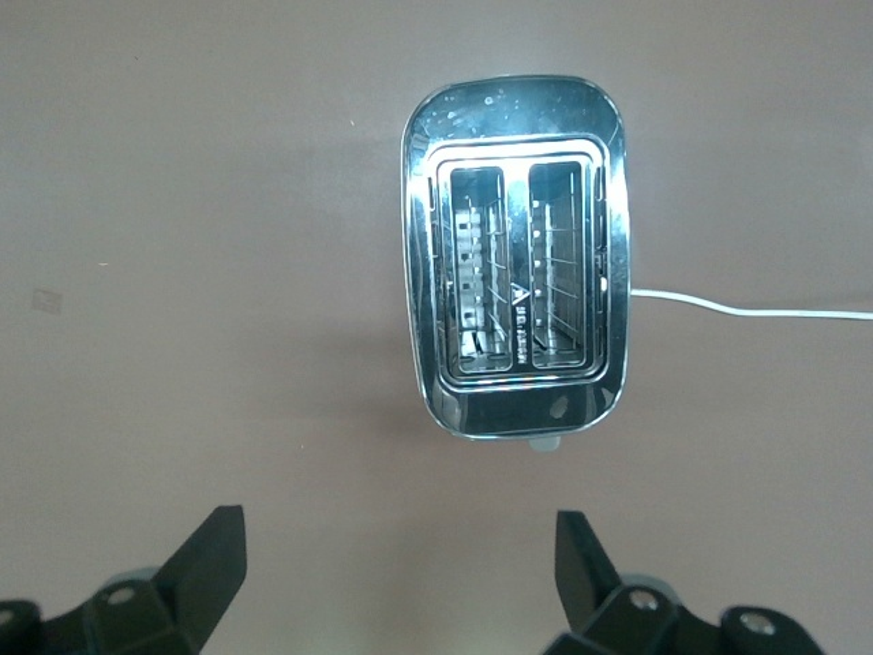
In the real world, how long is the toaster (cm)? 24.7cm.
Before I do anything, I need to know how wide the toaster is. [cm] 15.3cm.
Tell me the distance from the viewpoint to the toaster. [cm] 36.1cm.
